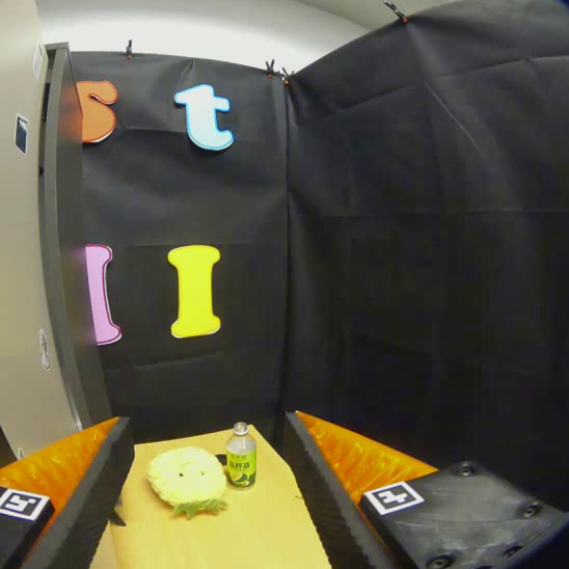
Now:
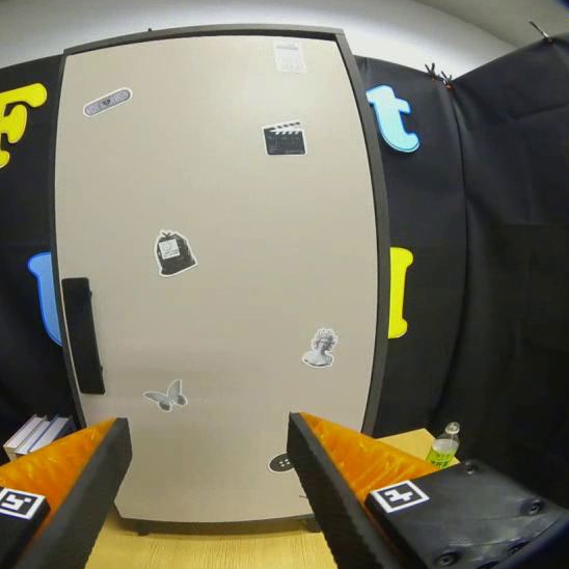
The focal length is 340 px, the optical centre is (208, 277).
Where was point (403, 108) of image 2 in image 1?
[221, 106]
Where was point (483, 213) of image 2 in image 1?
[305, 206]
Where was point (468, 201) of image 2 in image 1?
[290, 196]
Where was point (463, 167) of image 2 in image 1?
[287, 162]
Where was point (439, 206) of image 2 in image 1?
[253, 202]
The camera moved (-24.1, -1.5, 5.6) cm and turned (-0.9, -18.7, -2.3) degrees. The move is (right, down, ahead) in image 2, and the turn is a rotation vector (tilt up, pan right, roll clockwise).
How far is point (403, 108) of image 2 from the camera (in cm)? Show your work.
In image 1: (221, 106)
Lens distortion: too large to triangulate
Depth ≈ 80.3 cm
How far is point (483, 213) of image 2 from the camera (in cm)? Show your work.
In image 1: (305, 206)
Lens distortion: too large to triangulate
Depth ≈ 77.6 cm
